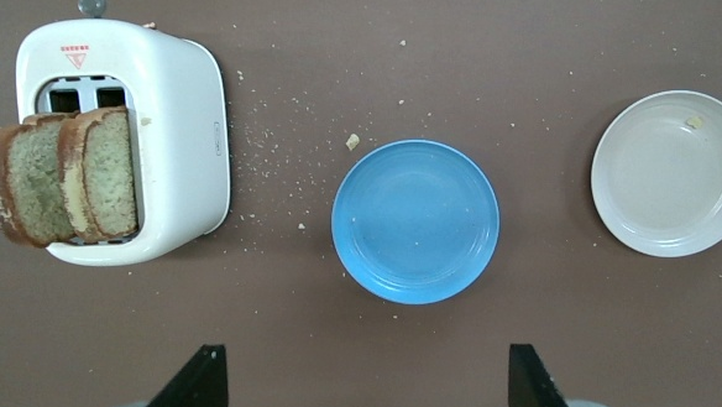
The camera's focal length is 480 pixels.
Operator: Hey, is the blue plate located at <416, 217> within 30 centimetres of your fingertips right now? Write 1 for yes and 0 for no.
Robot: 0
